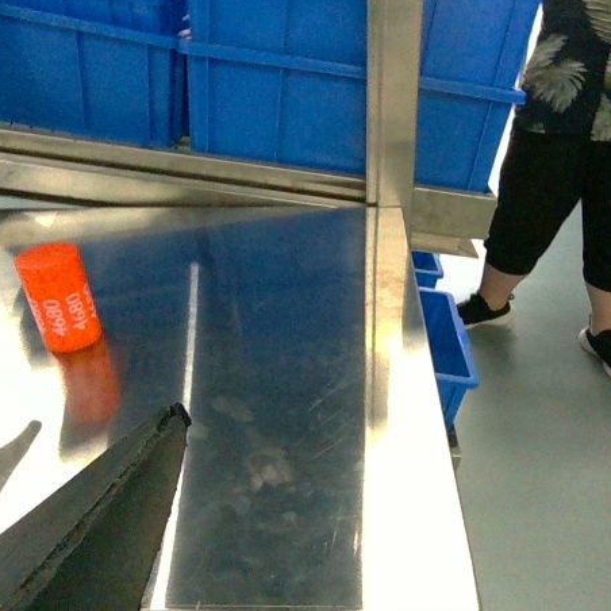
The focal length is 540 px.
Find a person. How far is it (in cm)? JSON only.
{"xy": [600, 123], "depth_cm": 134.8}
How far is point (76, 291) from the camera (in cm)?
44.8
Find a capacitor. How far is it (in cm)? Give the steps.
Pixel: (61, 298)
Edge pixels: (42, 243), (78, 351)
Apparent span = sqrt((78 - 42)**2 + (351 - 243)**2) = 114 px
Real span ~ 9.5 cm
Distance from the camera = focal length * real span / apparent span = 540 * 9.5 / 114 = 45.0 cm
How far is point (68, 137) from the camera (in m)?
0.768
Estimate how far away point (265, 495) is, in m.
0.339
